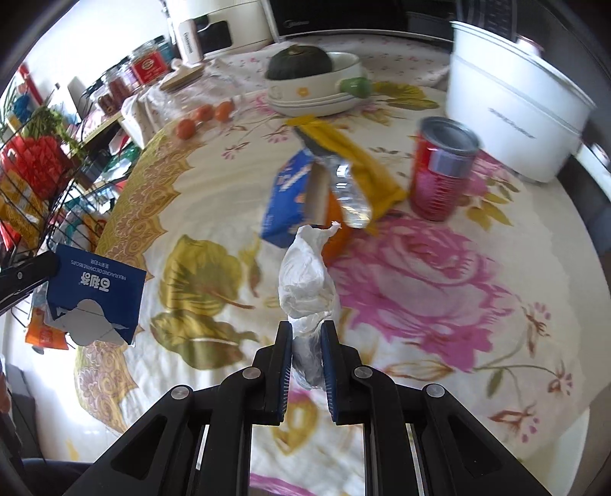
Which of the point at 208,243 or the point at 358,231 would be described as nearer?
the point at 358,231

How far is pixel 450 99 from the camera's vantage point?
22.7 cm

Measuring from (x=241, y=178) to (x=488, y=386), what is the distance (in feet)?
1.055

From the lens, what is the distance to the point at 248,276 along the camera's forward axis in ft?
0.656

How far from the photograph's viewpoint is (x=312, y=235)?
136 mm

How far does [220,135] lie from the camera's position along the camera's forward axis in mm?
319

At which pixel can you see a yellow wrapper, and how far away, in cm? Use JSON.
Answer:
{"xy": [351, 160], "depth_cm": 17.0}

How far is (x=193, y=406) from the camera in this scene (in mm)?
62

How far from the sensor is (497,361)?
128mm

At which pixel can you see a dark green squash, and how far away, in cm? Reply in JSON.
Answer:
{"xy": [304, 72], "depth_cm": 23.7}

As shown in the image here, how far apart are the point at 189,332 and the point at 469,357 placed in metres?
0.229

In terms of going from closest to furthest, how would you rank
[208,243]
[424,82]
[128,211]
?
[208,243]
[128,211]
[424,82]

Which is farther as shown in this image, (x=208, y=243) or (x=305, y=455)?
(x=208, y=243)

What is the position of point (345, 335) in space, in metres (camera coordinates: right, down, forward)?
(0.028, 0.049, 0.165)

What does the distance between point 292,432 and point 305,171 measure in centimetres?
19.8

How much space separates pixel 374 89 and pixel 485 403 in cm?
46.9

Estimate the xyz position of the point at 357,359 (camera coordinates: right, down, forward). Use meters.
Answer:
(0.020, 0.037, 0.088)

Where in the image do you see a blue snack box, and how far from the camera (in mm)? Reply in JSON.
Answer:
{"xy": [290, 198], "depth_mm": 175}

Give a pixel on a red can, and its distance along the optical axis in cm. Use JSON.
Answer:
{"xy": [443, 168], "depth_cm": 13.4}

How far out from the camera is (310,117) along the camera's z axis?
0.640 ft

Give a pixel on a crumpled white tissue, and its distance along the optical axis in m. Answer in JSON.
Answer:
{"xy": [307, 278], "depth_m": 0.121}

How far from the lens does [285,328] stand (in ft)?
0.361

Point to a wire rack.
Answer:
(34, 190)
